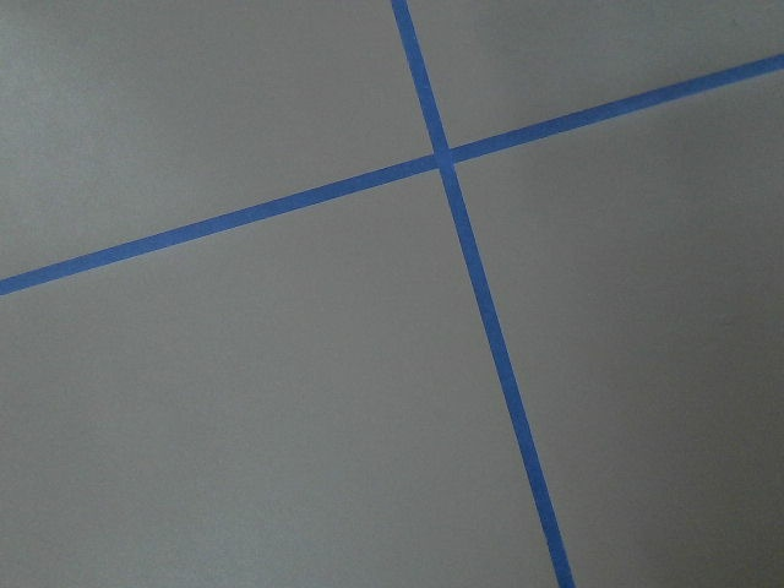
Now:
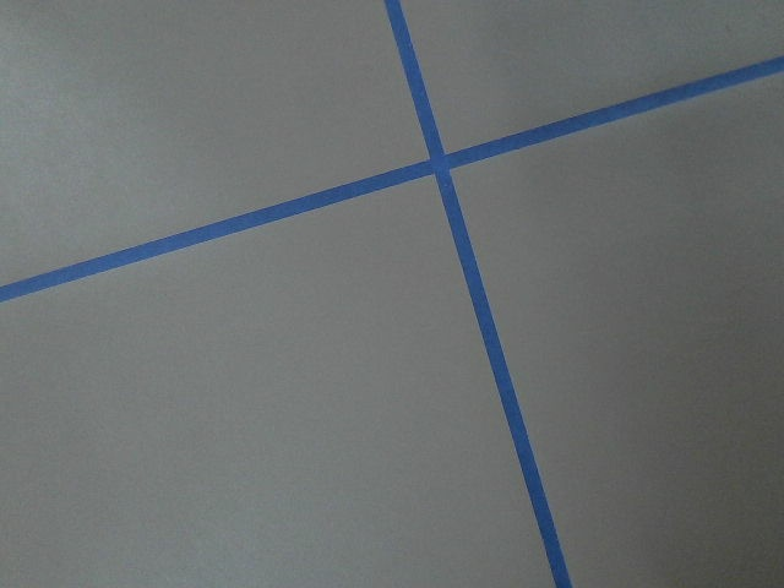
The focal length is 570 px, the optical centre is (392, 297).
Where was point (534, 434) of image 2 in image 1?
[537, 429]
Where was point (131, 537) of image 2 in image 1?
[133, 530]
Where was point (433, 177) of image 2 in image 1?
[437, 171]
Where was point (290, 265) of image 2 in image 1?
[293, 259]
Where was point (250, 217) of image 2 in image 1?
[253, 210]
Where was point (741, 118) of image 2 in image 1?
[748, 113]
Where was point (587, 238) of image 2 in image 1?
[591, 233]
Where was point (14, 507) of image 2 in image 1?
[15, 501]
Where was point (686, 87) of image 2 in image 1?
[692, 82]
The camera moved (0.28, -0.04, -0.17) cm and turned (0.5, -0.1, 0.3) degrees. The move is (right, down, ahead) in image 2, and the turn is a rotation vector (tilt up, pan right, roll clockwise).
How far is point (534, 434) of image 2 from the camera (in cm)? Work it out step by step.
Same point in image 1: (537, 429)
Lens distortion: small
Without the rotation = (537, 429) rotated by (-0.5, 0.1, -0.3) degrees = (539, 434)
Parallax in x = 539 - 534 = 5 px, too small to triangulate
Depth by eye: about 37.5 cm
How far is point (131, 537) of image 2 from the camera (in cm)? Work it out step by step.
Same point in image 1: (133, 530)
Lens distortion: small
Without the rotation = (133, 530) rotated by (-0.5, 0.1, -0.3) degrees = (135, 537)
Parallax in x = 135 - 131 = 4 px, too small to triangulate
Depth by eye: about 38.2 cm
